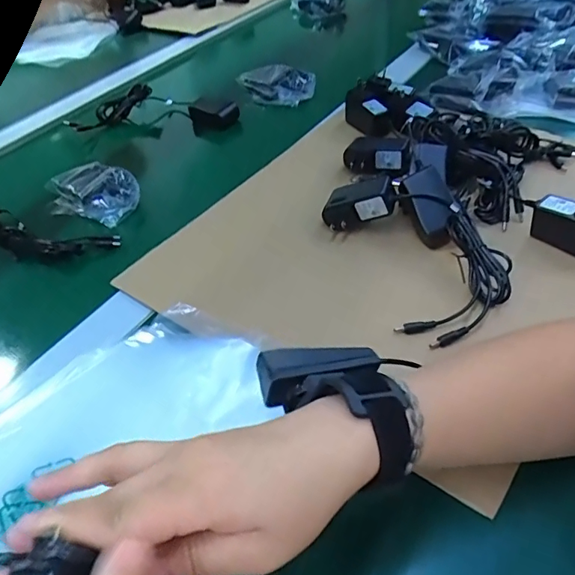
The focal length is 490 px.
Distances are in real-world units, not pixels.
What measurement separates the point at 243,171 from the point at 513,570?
744 mm

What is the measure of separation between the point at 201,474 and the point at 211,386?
0.196 metres

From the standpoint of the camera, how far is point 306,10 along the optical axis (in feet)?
3.609

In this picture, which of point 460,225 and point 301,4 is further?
point 301,4

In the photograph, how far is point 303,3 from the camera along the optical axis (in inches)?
43.11

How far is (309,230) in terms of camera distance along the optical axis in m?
0.514

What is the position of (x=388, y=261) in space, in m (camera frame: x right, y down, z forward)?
(0.101, -0.026, 0.488)

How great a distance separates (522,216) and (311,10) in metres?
0.824

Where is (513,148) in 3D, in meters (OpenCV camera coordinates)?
(0.258, -0.159, 0.559)

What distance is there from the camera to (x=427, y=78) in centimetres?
88.6

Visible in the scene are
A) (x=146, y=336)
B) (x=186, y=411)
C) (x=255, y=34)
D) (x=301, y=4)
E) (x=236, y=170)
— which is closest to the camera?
(x=186, y=411)

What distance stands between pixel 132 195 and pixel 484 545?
1.674ft

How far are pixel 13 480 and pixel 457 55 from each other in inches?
33.03

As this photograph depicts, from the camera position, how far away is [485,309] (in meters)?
0.424

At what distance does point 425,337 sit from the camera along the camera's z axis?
40.9cm

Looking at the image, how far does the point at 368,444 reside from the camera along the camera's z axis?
9.08 inches

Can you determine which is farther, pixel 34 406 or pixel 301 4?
pixel 301 4

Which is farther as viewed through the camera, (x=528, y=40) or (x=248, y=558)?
(x=528, y=40)

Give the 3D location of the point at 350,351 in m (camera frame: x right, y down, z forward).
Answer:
(0.038, 0.039, 0.301)

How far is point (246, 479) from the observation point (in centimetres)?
19.9

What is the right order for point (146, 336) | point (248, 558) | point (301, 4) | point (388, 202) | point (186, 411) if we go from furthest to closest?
point (301, 4) → point (388, 202) → point (146, 336) → point (186, 411) → point (248, 558)

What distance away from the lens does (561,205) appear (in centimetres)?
45.9

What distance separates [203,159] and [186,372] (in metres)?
0.611
